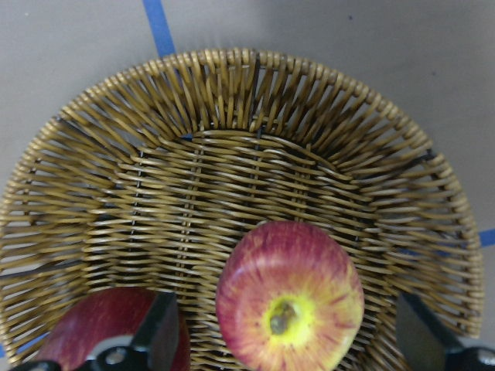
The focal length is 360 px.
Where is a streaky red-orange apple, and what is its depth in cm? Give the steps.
Pixel: (291, 297)
Endpoints: (216, 296), (363, 296)
Apparent span = 363 - 216 = 147 px
Physical span ~ 6.8 cm
Depth = focal length * physical span / apparent span = 360 * 6.8 / 147 = 16.7 cm
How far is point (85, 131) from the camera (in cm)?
19.3
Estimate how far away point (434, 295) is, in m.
0.203
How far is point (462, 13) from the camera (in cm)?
19.9
